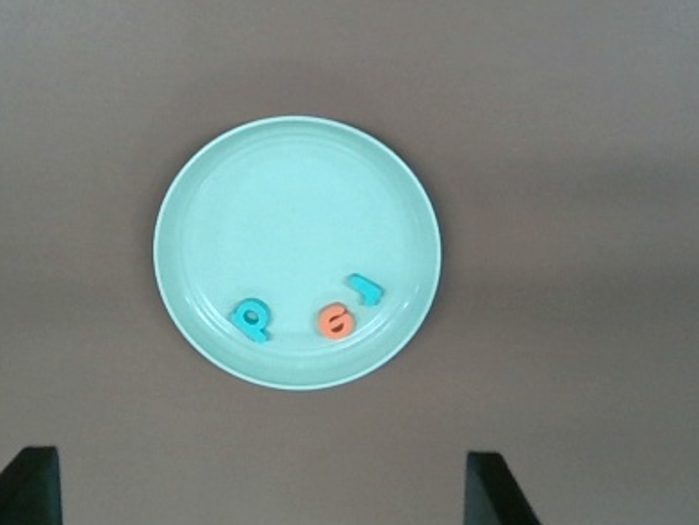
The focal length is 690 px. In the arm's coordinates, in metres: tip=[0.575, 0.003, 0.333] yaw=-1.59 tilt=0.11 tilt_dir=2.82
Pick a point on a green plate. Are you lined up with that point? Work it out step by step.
Green plate: at (275, 202)
Going straight down, the gripper lands at: (310, 195)
Offset right in the image ~ -0.025 m
Offset up in the image ~ -0.005 m
Image right, in the arm's axes = (cos(yaw), sin(yaw)) = (cos(-1.59), sin(-1.59)) = (-0.019, -1.000)
Image up, in the arm's axes = (-sin(yaw), cos(yaw)) = (1.000, -0.019)
Move = offset right * image right + offset up * image up = -0.025 * (-0.019, -1.000) + (-0.005) * (1.000, -0.019) = (-0.005, 0.025) m
New position = tip + move = (0.575, 0.003) + (-0.005, 0.025) = (0.570, 0.028) m
Length of the move = sqrt((-0.005)**2 + 0.025**2) = 0.025 m
Lined up (within 0.02 m)? 0.025 >= 0.02, so no
